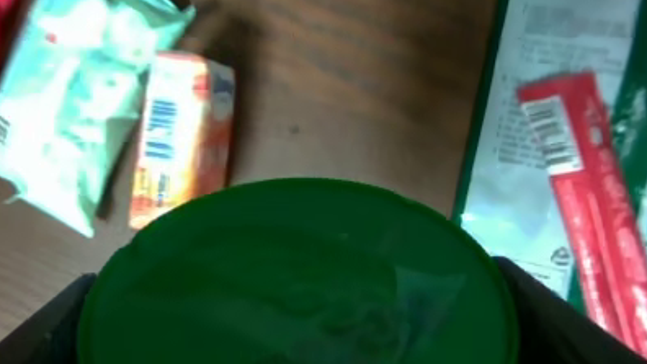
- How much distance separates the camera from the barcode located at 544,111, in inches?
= 8.9
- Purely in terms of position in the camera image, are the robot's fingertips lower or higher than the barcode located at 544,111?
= lower
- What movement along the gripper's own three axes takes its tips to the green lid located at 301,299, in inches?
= 0.1 to the right; 0.6 up; 0.5 back
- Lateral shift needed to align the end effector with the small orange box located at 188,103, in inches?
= 1.5 to the left
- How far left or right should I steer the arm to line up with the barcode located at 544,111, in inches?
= 4.4 to the right
